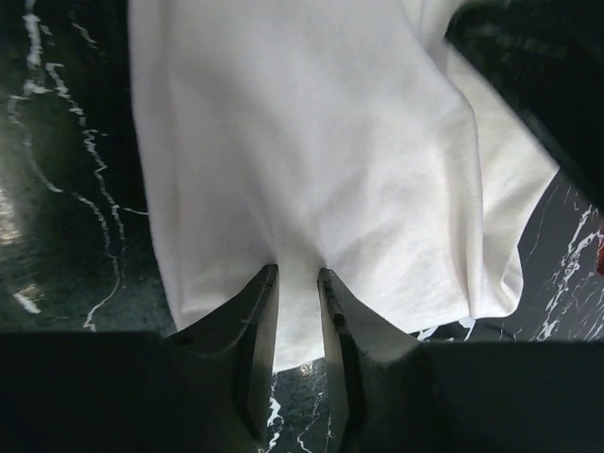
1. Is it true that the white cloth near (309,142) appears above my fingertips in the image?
Yes.
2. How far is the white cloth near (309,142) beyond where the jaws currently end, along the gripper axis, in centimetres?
About 3.0 cm, forward only.
